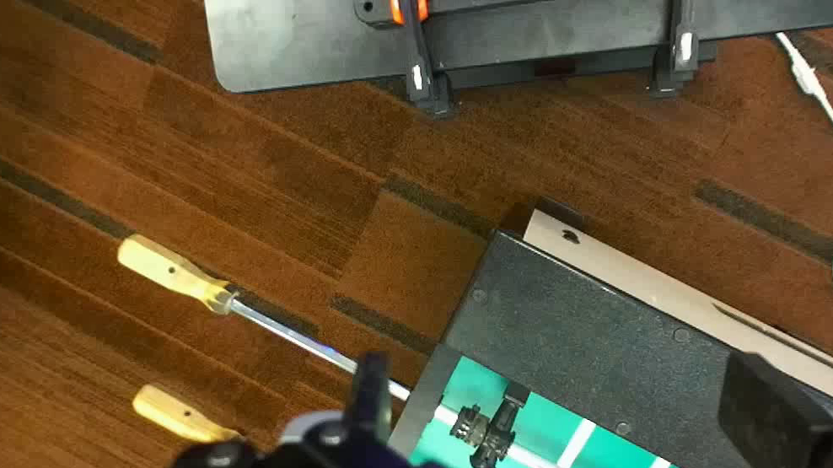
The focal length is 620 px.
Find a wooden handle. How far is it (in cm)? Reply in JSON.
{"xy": [147, 258], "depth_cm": 64.7}
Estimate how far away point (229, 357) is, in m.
1.751
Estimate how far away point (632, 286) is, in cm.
61.9
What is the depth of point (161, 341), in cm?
179.1
